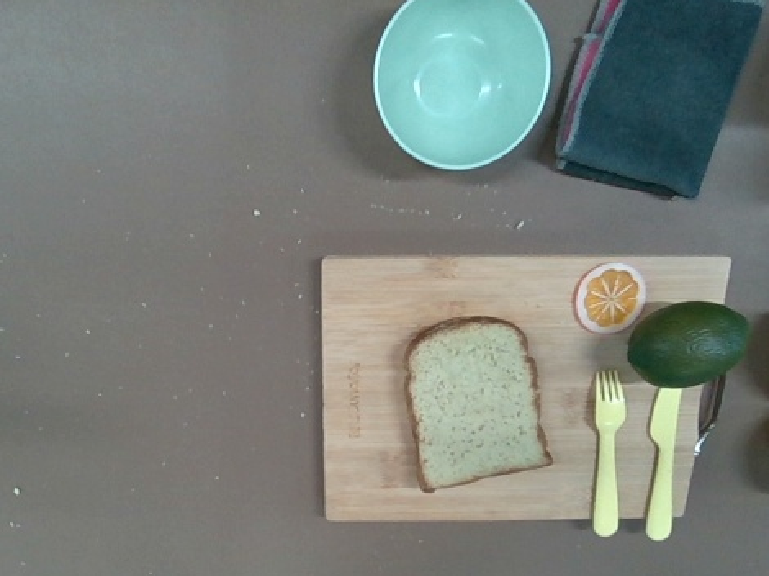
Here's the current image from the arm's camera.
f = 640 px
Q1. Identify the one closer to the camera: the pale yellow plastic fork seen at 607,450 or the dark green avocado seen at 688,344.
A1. The dark green avocado is in front.

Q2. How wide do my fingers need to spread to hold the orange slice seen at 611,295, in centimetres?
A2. I'd estimate 5.8 centimetres.

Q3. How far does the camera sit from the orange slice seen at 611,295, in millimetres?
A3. It's about 507 millimetres away.

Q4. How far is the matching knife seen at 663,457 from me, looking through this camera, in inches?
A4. Somewhere near 21.7 inches.

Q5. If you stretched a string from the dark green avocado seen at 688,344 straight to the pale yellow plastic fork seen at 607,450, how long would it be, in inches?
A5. Looks like 4.9 inches.

